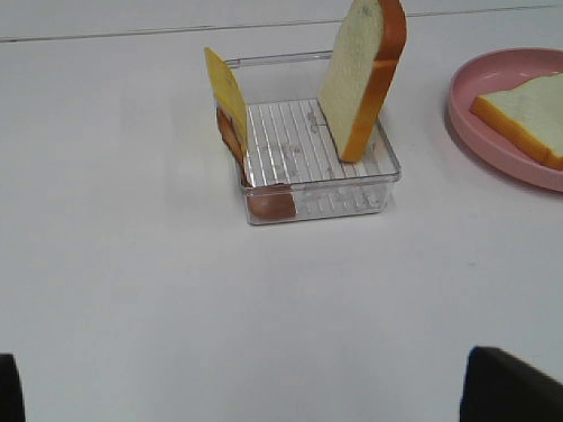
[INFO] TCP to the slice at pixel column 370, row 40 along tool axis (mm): 392
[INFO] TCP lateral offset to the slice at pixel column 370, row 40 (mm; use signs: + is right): 113
